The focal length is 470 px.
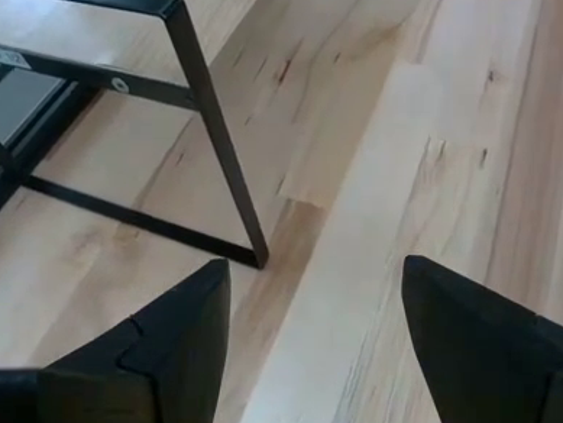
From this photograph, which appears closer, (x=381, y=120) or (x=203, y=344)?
(x=203, y=344)

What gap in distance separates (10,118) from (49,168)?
0.05m

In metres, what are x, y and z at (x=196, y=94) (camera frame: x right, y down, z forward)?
(-0.031, -0.042, 0.166)

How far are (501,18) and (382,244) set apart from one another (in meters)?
0.23

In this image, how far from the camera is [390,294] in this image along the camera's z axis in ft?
0.88

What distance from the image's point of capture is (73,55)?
183 millimetres

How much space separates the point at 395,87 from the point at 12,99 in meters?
0.30

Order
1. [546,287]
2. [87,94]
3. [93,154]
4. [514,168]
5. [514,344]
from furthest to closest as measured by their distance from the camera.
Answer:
[87,94] > [93,154] > [514,168] > [546,287] > [514,344]

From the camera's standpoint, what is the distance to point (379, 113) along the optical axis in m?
0.34

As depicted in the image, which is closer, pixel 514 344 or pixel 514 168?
pixel 514 344

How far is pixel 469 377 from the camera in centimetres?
7.8

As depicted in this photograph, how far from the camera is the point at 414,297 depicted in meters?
0.10

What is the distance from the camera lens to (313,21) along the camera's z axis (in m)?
0.41

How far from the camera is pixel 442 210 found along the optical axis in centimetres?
29.3

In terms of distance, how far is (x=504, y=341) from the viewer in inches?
2.67

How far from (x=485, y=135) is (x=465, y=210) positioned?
0.06m

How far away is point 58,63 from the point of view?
0.608 ft

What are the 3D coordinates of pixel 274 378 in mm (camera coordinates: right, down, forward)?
(-4, 89, 252)

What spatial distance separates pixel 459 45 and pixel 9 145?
1.157 feet

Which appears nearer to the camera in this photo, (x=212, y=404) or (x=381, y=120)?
(x=212, y=404)

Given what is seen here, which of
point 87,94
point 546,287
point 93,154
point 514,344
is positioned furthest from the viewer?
point 87,94

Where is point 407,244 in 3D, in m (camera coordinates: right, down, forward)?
(0.076, 0.019, 0.284)

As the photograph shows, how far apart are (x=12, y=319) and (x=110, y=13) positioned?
0.663ft
